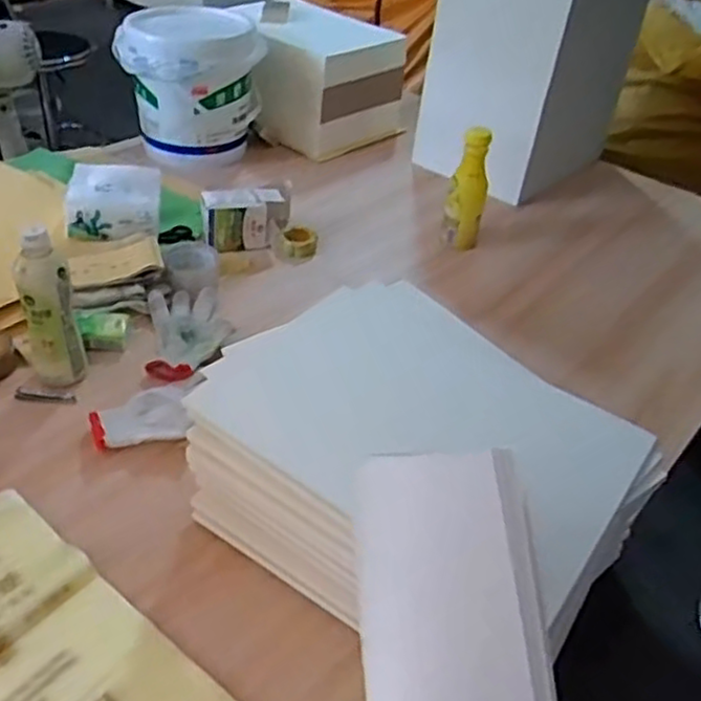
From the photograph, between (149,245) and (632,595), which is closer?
(149,245)

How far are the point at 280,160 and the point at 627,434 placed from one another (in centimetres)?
96.2

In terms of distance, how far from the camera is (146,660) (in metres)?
0.64

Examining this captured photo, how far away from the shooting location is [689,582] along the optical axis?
71.29 inches

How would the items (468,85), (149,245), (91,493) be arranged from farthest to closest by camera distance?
(468,85) > (149,245) > (91,493)

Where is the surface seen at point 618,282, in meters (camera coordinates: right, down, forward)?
(0.381, -0.098, 1.038)

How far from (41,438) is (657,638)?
1.33m

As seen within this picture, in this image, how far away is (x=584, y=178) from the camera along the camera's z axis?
155.8 centimetres

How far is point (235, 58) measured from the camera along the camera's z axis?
127.1cm

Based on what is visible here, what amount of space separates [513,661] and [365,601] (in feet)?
0.31

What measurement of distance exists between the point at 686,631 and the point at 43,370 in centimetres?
144.1

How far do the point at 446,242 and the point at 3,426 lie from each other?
0.73 m

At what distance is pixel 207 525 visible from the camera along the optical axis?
75.2 cm

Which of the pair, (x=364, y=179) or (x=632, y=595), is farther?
(x=632, y=595)

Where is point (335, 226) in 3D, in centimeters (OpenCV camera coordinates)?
(-2.7, -22.7, 131.3)

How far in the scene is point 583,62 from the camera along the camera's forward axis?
1431mm

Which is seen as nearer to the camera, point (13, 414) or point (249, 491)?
point (249, 491)

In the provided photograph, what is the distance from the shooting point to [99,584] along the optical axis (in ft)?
2.24

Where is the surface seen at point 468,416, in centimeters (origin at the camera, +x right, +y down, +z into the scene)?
(11.2, 6.2, 69.2)

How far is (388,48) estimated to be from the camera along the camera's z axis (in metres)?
1.46

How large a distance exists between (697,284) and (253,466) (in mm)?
717

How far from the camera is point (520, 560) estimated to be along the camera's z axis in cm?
43.3

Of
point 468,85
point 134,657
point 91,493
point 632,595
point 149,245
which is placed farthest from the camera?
point 632,595
